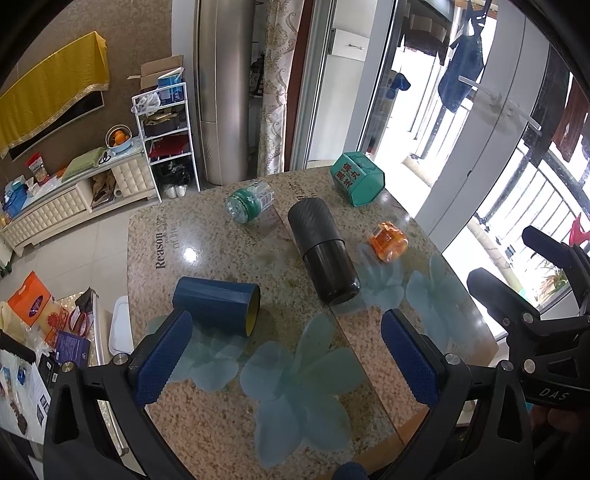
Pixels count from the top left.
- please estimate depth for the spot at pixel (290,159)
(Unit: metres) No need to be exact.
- 1.6 m
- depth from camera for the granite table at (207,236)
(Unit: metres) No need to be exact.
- 0.4 m
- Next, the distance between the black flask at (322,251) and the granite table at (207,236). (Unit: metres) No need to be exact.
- 0.2 m
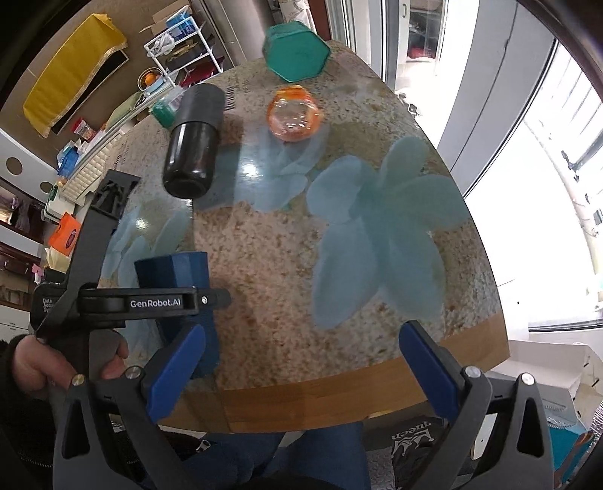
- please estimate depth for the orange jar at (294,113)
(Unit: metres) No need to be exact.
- 0.2 m
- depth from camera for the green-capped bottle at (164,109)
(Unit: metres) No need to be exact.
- 0.3 m
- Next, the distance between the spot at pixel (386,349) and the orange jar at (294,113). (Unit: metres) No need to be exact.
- 0.3 m
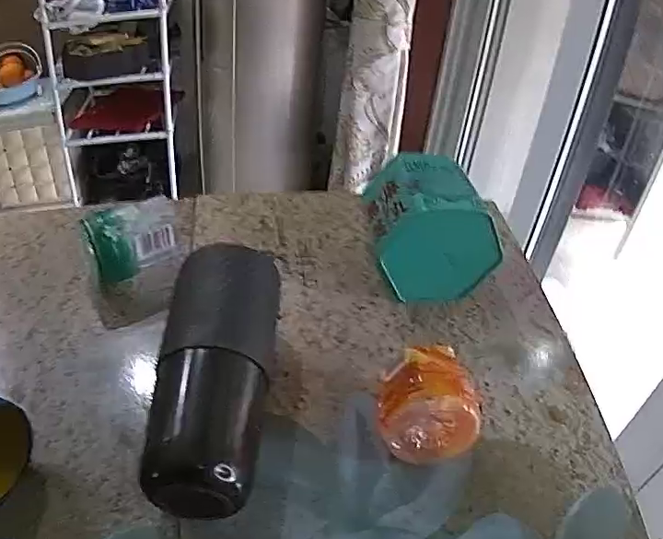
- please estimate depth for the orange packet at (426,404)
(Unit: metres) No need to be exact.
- 0.3 m
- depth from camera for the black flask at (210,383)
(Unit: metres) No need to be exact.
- 0.3 m
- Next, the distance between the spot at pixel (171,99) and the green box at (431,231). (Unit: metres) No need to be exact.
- 1.3 m
